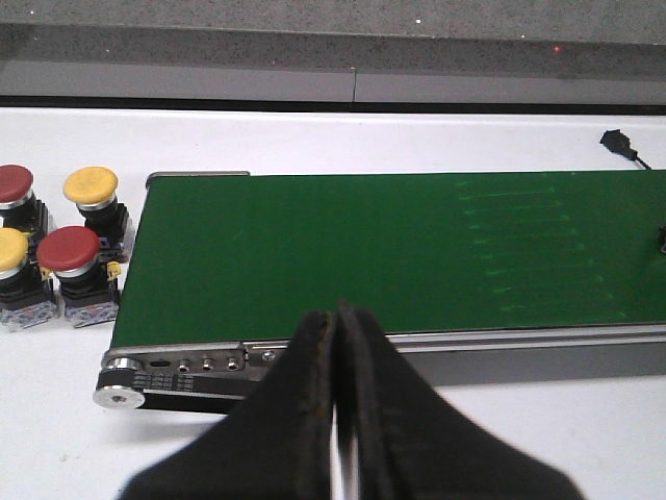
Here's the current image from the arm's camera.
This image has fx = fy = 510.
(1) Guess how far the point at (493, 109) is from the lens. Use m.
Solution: around 0.604 m
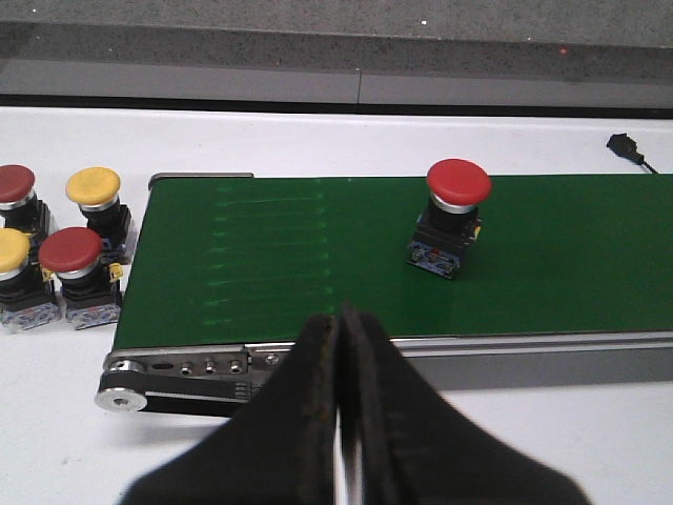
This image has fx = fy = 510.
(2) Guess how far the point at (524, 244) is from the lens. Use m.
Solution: around 0.374 m
